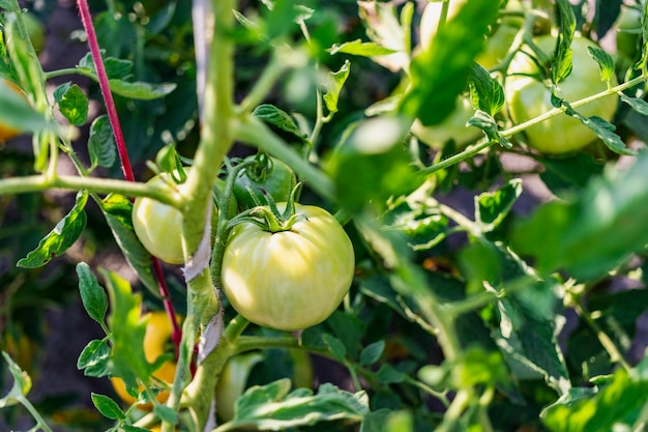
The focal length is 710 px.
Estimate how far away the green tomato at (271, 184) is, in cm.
42.5
